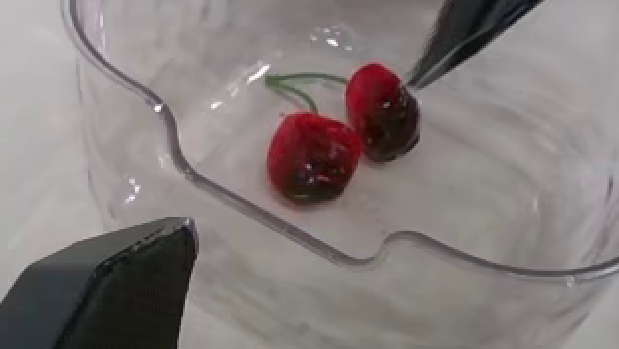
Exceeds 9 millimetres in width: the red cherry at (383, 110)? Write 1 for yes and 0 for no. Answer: 1
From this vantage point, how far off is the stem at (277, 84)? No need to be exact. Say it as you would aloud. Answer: two hundred ninety-six millimetres
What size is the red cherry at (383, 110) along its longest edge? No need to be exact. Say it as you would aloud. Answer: thirty-three millimetres
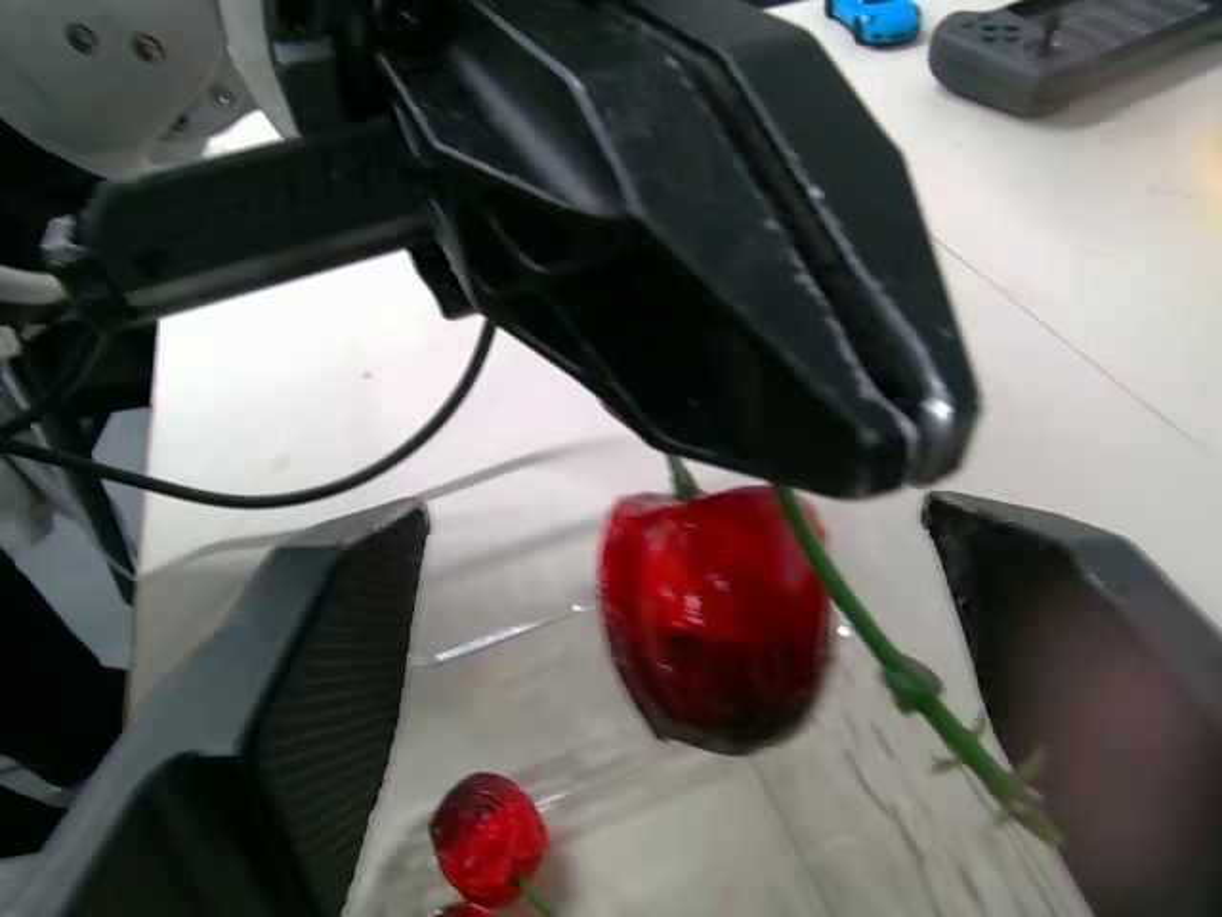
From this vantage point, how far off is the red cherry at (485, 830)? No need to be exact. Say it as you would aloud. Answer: one hundred ninety-seven millimetres
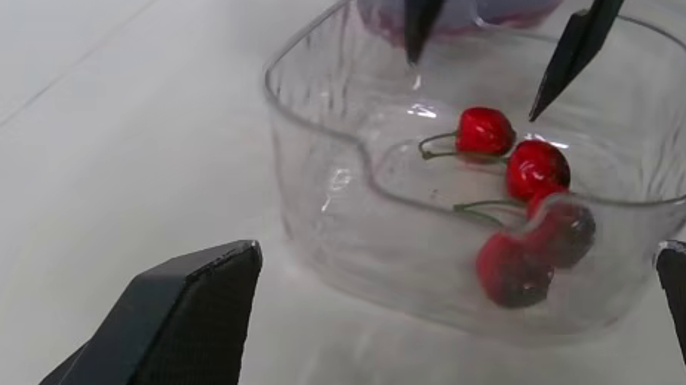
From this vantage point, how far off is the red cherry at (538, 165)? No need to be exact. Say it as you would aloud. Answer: two hundred seventy-two millimetres
